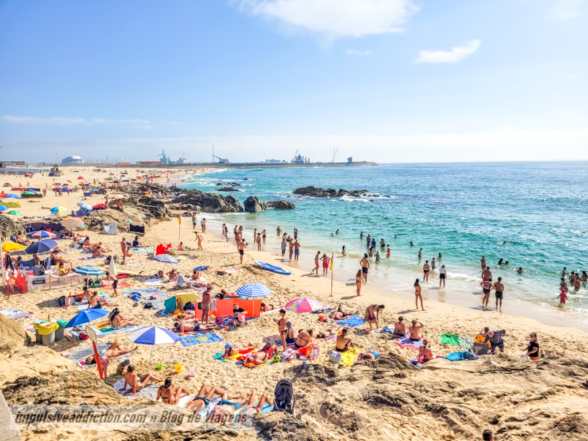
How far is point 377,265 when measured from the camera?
20.3 meters

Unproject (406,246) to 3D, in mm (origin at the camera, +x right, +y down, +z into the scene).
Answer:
(8050, 1864, 24594)

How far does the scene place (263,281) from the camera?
603 inches

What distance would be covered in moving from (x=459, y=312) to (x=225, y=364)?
363 inches

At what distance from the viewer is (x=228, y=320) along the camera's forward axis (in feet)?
35.8

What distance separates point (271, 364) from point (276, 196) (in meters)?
49.6

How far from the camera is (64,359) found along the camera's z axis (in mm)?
7156

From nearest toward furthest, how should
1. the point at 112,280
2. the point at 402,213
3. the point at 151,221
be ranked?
the point at 112,280 < the point at 151,221 < the point at 402,213

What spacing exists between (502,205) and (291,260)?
38602 mm

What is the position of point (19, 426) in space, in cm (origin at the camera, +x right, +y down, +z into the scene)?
(-336, 253, 423)

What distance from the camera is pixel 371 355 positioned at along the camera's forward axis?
8.51 meters

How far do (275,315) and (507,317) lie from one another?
27.9 feet

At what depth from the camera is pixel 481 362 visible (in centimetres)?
780

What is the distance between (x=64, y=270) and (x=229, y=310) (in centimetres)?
793

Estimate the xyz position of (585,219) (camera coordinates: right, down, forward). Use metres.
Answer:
(30.33, -0.15, 35.81)

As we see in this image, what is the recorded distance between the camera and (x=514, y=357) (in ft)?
25.6

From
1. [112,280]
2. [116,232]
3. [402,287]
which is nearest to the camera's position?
[112,280]

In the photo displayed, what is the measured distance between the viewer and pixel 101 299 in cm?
1146

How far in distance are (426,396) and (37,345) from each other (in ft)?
28.5

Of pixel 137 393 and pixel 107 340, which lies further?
pixel 107 340

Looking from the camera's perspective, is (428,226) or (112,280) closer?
(112,280)

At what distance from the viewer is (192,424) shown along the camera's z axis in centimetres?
503

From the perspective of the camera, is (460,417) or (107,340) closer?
(460,417)
